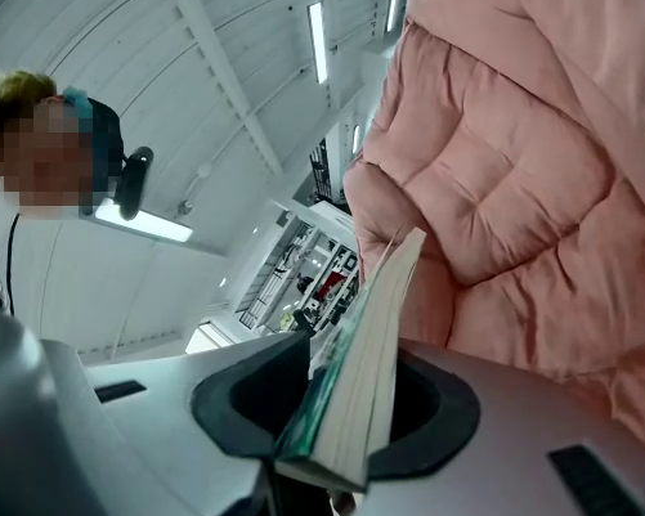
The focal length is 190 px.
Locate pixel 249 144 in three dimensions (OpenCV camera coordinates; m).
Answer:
(-1.164, -1.726, 2.645)

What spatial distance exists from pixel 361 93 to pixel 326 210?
10.355 ft

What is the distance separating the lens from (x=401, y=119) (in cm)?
36.1

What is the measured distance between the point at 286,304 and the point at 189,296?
1.871 meters

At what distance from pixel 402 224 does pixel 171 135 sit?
2457 millimetres

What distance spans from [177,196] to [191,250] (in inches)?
34.59

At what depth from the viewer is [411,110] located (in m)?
0.329

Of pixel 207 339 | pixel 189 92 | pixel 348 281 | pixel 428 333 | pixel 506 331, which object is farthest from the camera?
pixel 207 339

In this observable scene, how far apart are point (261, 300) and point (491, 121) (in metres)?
3.580

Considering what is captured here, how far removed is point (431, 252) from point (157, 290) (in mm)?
3486

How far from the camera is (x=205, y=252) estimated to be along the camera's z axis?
9.847 feet

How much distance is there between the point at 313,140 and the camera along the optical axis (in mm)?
3745

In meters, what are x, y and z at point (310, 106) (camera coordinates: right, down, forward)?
(-0.274, -2.974, 3.187)

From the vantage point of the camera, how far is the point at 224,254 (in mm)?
3662

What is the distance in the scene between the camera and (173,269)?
260.7cm

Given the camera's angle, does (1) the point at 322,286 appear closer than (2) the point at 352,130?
Yes

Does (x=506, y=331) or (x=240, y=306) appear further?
(x=240, y=306)

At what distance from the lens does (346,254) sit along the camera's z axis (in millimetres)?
3008

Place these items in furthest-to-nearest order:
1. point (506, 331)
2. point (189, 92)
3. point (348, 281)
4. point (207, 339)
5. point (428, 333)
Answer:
point (207, 339)
point (348, 281)
point (189, 92)
point (428, 333)
point (506, 331)

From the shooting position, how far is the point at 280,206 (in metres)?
3.583

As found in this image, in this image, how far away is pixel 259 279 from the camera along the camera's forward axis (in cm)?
324.4

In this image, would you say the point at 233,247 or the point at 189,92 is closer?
the point at 189,92

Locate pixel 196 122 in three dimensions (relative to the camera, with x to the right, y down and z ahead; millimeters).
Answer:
(-1471, -1492, 1717)
